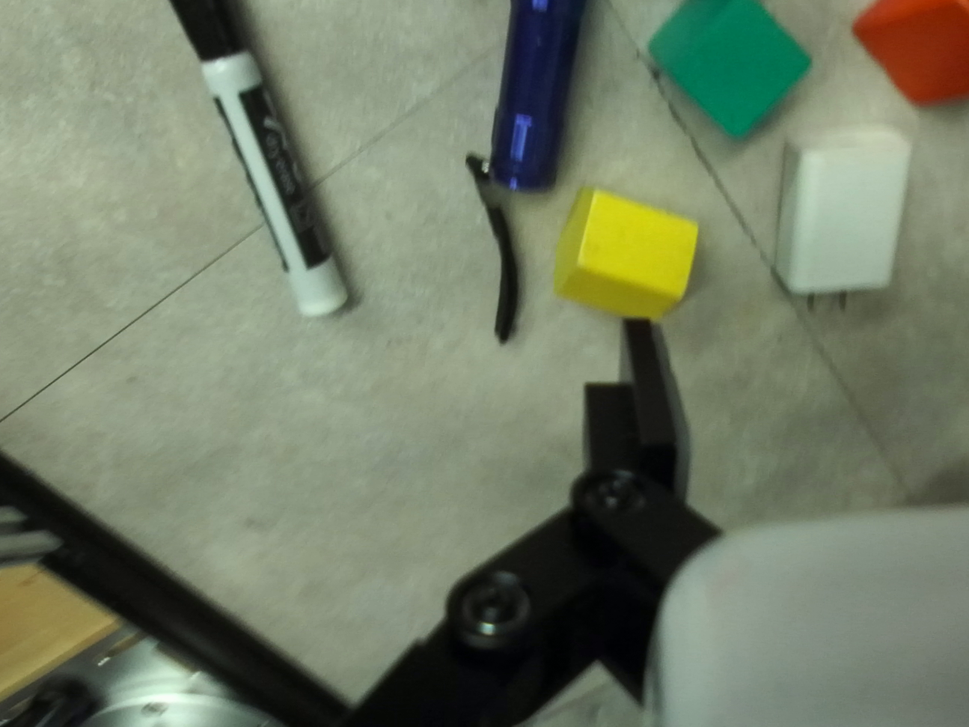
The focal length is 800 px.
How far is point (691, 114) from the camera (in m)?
0.29
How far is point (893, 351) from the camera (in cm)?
34.4
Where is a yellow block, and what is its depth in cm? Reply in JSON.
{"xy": [625, 254], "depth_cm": 27.2}
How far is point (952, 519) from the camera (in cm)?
8.0
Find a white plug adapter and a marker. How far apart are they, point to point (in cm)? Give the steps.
White plug adapter: at (845, 211), depth ≈ 28.3 cm
Marker: at (270, 182), depth ≈ 26.9 cm
Offset in the image plane ≈ 19.8 cm
Depth offset = 28.3 − 26.9 = 1.4 cm
Total distance = √(offset in the image plane² + depth offset²) = √(19.8² + 1.4²) = 19.8 cm
